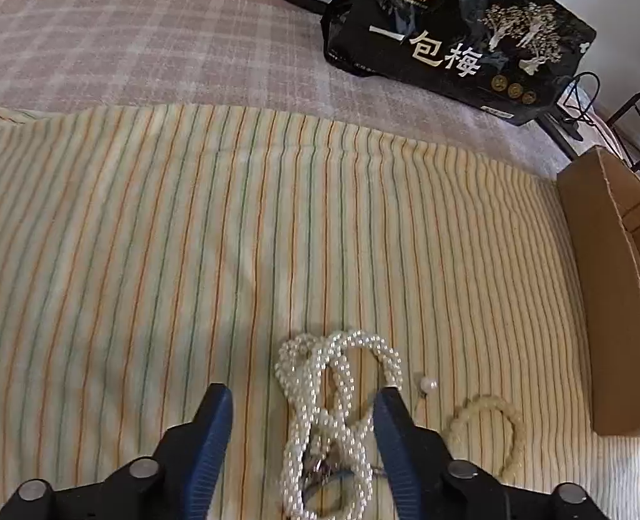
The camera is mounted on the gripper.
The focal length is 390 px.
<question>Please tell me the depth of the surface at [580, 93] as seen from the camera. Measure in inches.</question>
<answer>24.1</answer>
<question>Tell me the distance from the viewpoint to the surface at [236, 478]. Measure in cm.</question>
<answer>13.8</answer>
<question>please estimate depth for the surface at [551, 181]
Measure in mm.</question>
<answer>328</answer>
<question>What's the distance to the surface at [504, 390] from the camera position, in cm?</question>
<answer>20.0</answer>
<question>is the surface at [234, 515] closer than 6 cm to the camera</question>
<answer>No.</answer>
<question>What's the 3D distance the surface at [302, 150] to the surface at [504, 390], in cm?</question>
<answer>18.7</answer>
